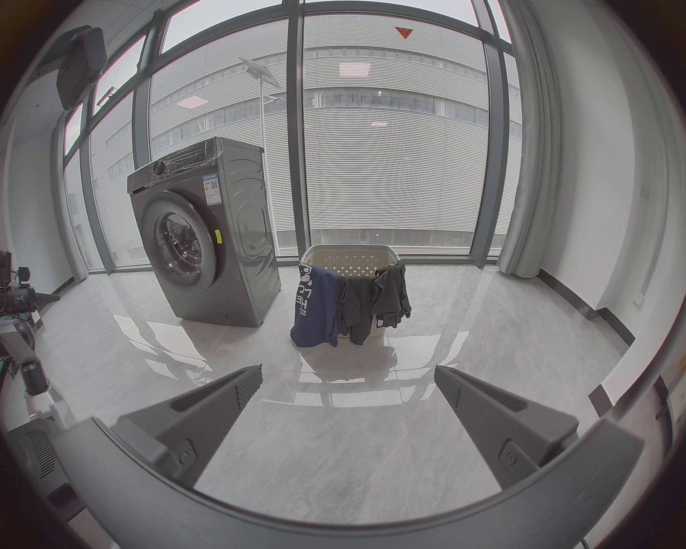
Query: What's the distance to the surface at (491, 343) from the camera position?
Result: Approximately 28.2 inches.
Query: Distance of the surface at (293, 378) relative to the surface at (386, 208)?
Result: Approximately 49.4 inches.
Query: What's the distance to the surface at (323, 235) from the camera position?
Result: Approximately 57.0 inches.
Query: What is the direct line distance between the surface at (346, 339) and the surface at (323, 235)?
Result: Approximately 35.4 inches.
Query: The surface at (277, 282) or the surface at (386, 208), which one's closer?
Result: The surface at (277, 282).
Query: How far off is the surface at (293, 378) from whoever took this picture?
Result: Approximately 25.0 inches.
